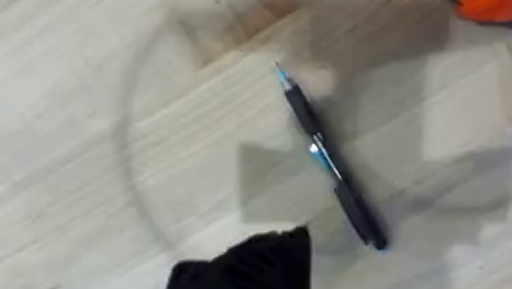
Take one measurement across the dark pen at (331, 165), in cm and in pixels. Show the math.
Real span ~ 14.4 cm
Endpoints: (276, 69), (380, 249)
Span in the image = sqrt((380 - 276)**2 + (249 - 69)**2) = 208 px
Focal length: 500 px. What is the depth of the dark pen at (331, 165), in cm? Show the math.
Distance from the camera = focal length * real span / span in the image = 500 * 14.4 / 208 = 34.6 cm
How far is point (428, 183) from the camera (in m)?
0.352
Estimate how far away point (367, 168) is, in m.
0.348
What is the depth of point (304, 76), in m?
0.331
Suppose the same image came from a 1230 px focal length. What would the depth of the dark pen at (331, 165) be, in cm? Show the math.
Distance from the camera = focal length * real span / span in the image = 1230 * 14.4 / 208 = 85.2 cm
